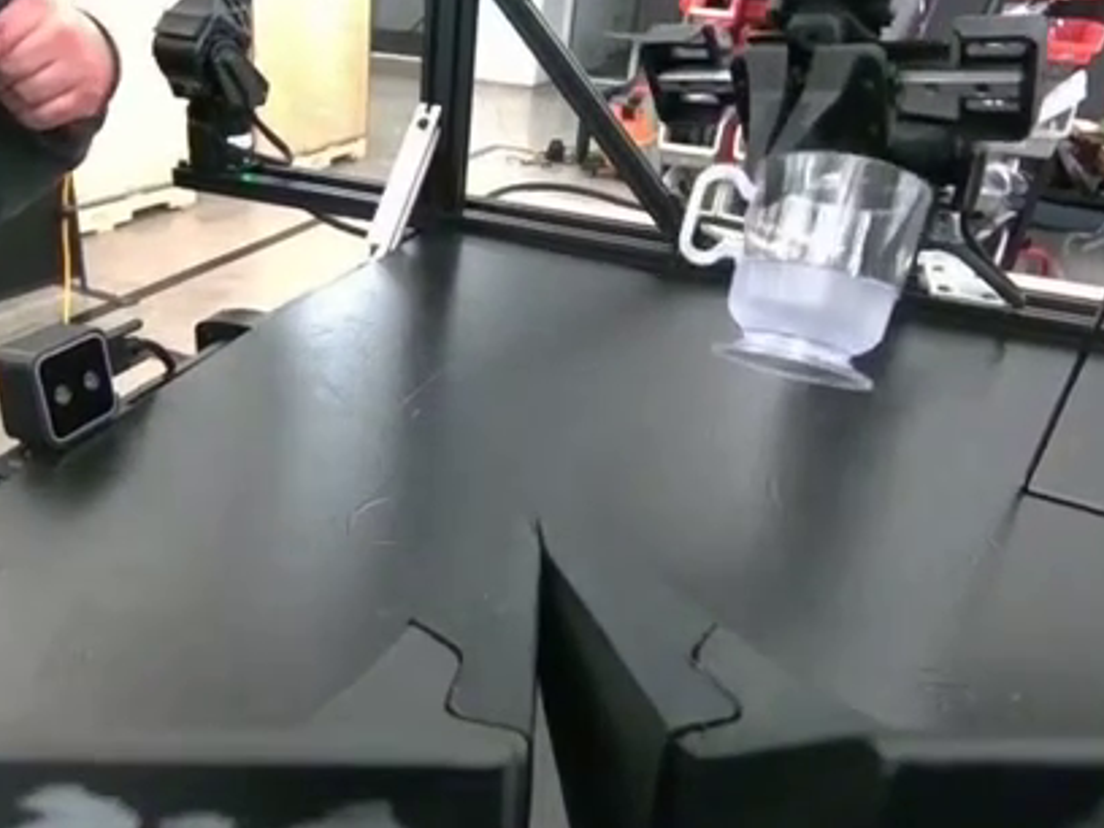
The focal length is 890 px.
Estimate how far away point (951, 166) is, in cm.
41.4
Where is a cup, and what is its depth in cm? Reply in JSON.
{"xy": [834, 223], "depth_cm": 35.5}
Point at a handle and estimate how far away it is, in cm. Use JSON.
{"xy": [702, 261], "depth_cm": 65.2}
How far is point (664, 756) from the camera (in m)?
0.06
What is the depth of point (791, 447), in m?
0.45
